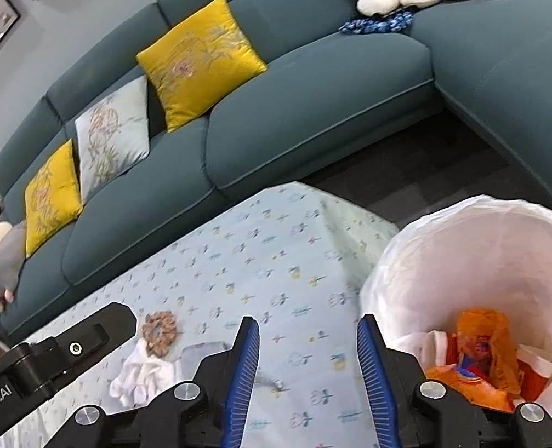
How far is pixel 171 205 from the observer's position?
3.185 ft

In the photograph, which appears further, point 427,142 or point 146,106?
point 146,106

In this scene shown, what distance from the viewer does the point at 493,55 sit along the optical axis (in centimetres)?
57.3

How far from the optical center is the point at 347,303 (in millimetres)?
355

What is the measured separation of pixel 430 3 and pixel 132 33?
120.1 cm

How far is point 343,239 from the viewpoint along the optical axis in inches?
19.26

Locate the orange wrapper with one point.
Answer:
(479, 368)

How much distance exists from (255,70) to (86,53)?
0.895 m

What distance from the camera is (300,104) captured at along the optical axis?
34.23 inches

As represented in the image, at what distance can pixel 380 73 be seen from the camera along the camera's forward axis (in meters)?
0.808

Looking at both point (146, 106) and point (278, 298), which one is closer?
point (278, 298)

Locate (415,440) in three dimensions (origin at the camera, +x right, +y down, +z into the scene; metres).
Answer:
(0.031, 0.049, 0.061)

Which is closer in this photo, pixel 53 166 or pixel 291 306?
pixel 291 306

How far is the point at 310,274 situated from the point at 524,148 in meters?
0.460

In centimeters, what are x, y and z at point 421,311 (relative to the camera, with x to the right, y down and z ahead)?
(17.7, 10.7, 37.8)

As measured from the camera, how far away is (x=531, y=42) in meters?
0.516

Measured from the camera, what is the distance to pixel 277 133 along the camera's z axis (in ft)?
2.885

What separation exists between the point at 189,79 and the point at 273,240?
90.6 centimetres
